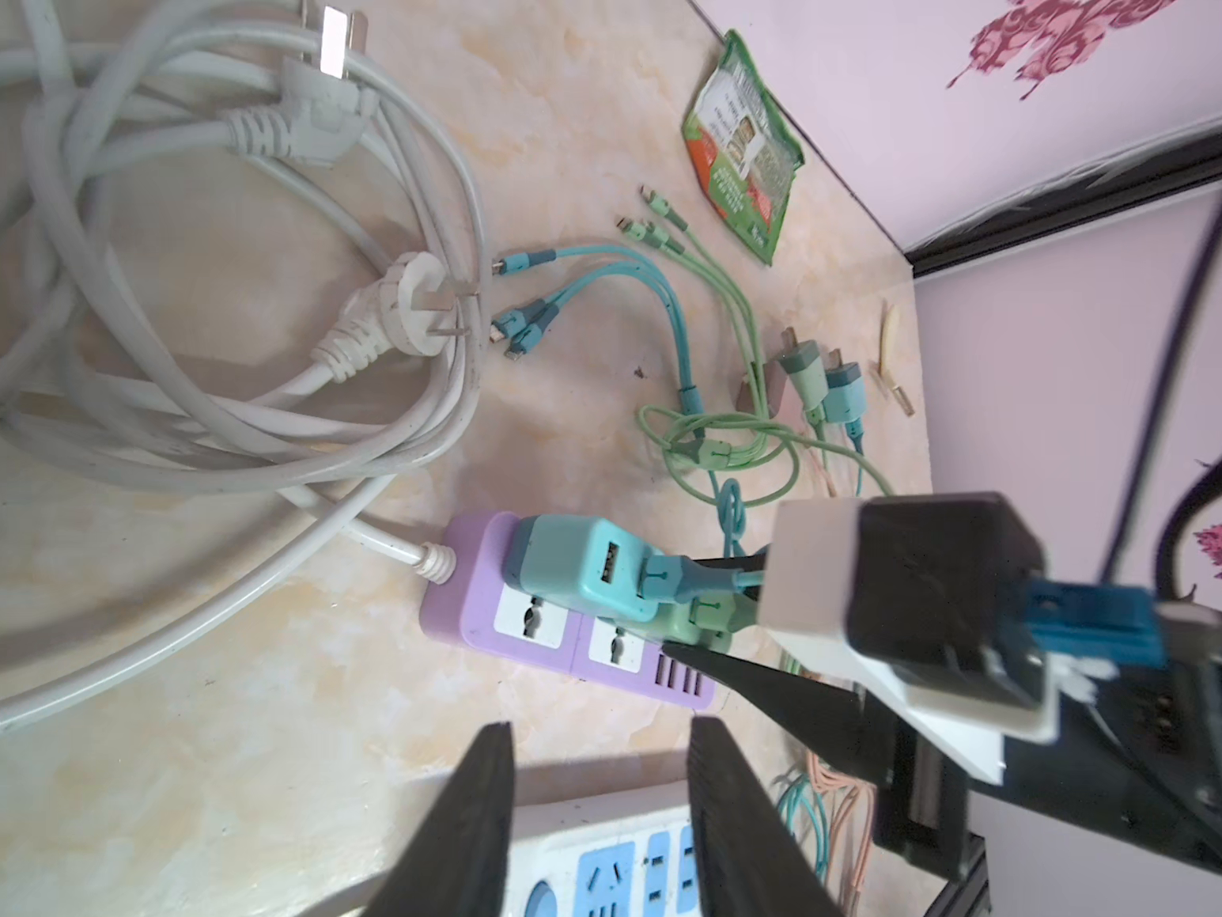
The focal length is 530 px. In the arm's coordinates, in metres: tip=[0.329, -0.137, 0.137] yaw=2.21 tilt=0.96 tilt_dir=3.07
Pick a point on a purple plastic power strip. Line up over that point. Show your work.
Purple plastic power strip: pixel (471, 576)
Where the gripper would land: (341, 666)
Error right in the image ≈ 0.031 m
Error up in the image ≈ 0.029 m
Image right, in the arm's axes = (cos(yaw), sin(yaw)) = (cos(2.21), sin(2.21)) = (-0.597, 0.803)
Image up, in the arm's axes = (-sin(yaw), cos(yaw)) = (-0.803, -0.597)
Move = error right · image right + error up · image up = 0.031 · (-0.597, 0.803) + 0.029 · (-0.803, -0.597) = (-0.042, 0.008) m
Goal = tip + move = (0.329, -0.137) + (-0.042, 0.008) = (0.287, -0.129) m
Distance to move = √((-0.042)² + 0.008²) = 0.043 m
Lined up already (within 0.02 m)? 0.043 ≥ 0.02, so no
